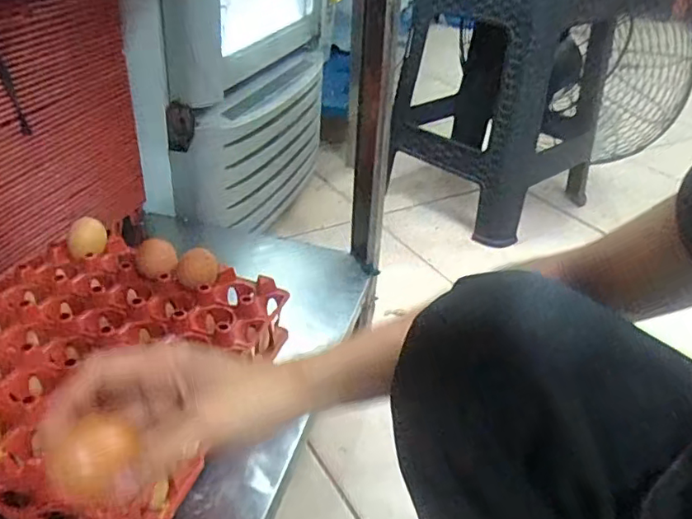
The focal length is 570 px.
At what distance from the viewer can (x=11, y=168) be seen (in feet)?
2.040

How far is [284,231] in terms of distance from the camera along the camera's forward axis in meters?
1.169

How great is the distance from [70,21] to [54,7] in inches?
1.10

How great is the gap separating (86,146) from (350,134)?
896 millimetres

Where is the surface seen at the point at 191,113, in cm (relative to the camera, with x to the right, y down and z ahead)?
(-22.7, -21.4, 82.8)

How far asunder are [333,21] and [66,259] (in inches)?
50.65

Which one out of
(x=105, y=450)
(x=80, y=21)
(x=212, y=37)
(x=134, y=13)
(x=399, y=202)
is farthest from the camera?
(x=399, y=202)

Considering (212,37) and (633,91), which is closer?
(212,37)

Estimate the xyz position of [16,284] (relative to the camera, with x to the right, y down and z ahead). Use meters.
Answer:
(-0.341, 0.026, 0.568)

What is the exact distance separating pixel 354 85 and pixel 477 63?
332 mm

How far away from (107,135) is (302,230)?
0.497 meters

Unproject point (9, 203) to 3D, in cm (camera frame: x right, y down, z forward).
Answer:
(-39.3, -6.5, 64.1)

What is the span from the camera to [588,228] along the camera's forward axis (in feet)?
4.593

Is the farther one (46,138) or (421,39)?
(421,39)

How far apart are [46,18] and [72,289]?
0.293 m

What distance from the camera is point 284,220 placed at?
1.174m

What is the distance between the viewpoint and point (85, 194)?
72.7 cm

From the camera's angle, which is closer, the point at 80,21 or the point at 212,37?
the point at 80,21

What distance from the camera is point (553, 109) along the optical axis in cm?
135.0

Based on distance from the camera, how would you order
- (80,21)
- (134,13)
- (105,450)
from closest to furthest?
(105,450) → (80,21) → (134,13)

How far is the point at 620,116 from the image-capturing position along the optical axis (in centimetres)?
135.2

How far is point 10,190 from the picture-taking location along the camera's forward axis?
63.5 centimetres

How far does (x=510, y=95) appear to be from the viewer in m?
1.066
